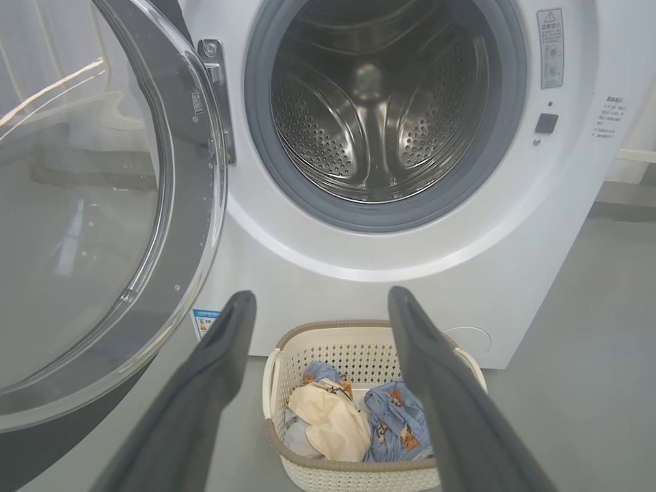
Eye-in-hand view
Is the distance from the camera to the cream basket at (x=365, y=338) smaller than the distance from the camera to the white washing machine at (x=530, y=218)? No.
Farther one, pixel (x=519, y=156) or pixel (x=275, y=301)? Reply in plain English. I think pixel (x=275, y=301).
Order pixel (x=577, y=149) and pixel (x=588, y=354) by distance to the camera: which is closest? Reply in plain English. Pixel (x=577, y=149) is closer to the camera.
Calculate the distance from the cream basket at (x=365, y=338) to the white washing machine at (x=530, y=218). Reply in plain English. approx 298 millimeters
Let me know the depth of pixel (x=651, y=62). Reply in plain English. The depth is 325 millimeters.
What distance separates pixel (x=412, y=440) from the camera? Reply in plain English. Estimated at 452 millimeters.
Measure the straight-line distance from pixel (x=588, y=354) to pixel (x=651, y=62). Reply in plain English. Looks like 569 millimeters.
